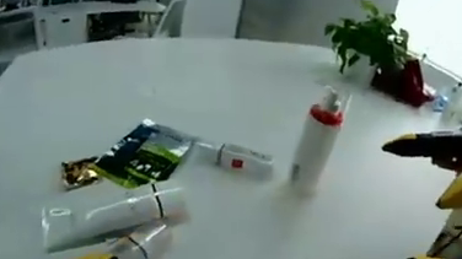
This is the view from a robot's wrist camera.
Q: Sweeping across the picture rightward, which of the upright pump bottle at [316, 141] or the sachet at [139, 152] gets touched first?
A: The sachet.
Q: If the image is split into two equal columns numbered 0 and 1 from the right, which holds the upright pump bottle at [316, 141], column 1 or column 0?
A: Column 0.
